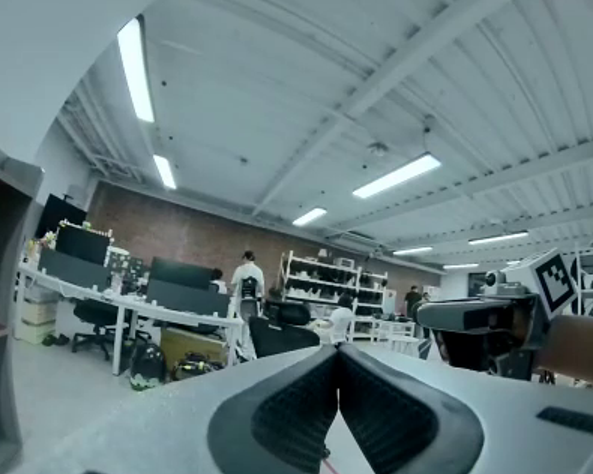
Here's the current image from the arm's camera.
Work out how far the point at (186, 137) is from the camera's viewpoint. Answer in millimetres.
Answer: 2889 millimetres
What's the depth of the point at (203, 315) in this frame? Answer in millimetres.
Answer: 2134 millimetres
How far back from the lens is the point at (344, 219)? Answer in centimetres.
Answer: 466.9 centimetres
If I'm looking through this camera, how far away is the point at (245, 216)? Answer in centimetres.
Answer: 490.0 centimetres
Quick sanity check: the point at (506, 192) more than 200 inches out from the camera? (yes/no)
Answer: no
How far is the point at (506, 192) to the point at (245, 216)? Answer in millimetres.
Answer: 4782 millimetres
